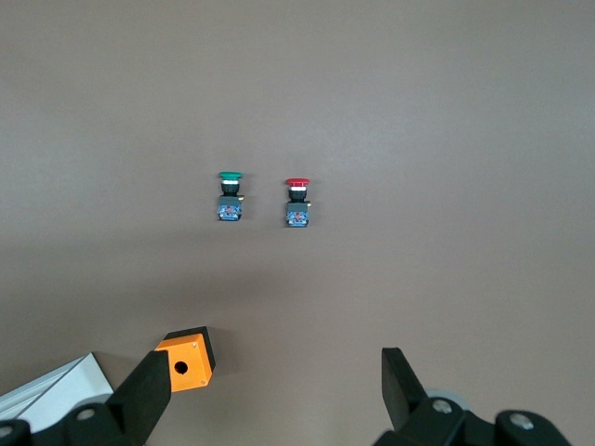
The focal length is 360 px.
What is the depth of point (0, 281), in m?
0.620
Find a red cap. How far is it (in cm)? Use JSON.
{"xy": [294, 181], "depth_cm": 58.5}
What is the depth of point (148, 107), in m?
0.586
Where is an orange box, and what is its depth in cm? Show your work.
Position in the image: (189, 348)
Edge pixels: (179, 331), (193, 388)
Apparent size = √((193 - 179)² + (388 - 331)²) = 59 px
Physical size ≈ 9.8 cm
Depth = focal length · physical size / apparent size = 360 · 9.8 / 59 = 59.8 cm
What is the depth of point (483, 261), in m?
0.628
